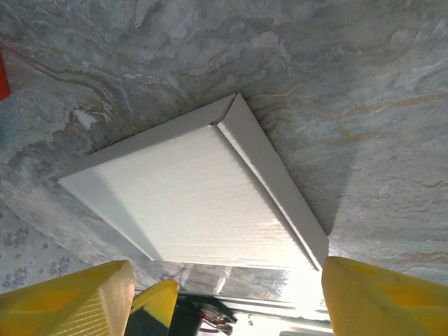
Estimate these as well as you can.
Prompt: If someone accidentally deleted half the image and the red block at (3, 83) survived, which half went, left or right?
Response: right

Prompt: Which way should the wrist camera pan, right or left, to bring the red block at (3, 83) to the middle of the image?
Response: left

